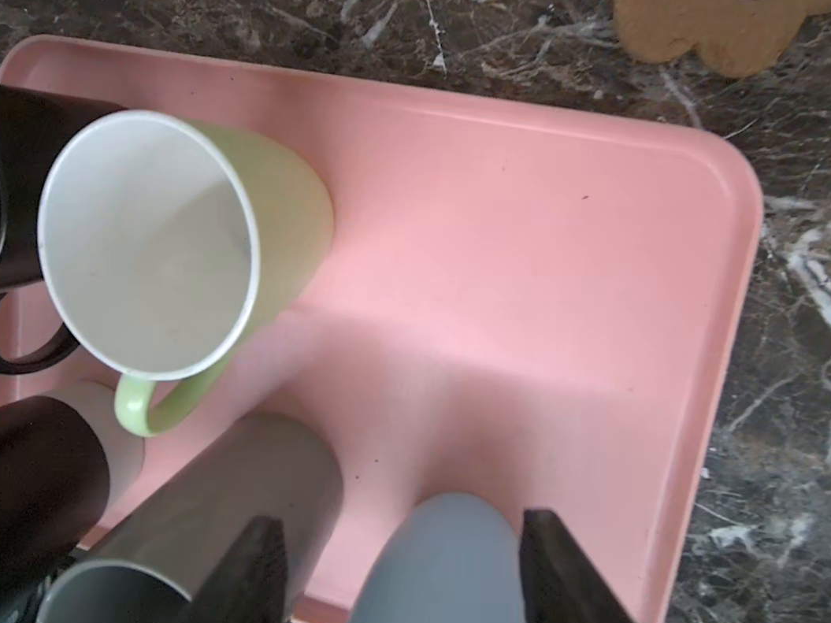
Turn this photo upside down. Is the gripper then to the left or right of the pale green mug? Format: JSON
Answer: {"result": "left"}
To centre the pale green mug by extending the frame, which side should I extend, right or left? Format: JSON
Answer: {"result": "left"}
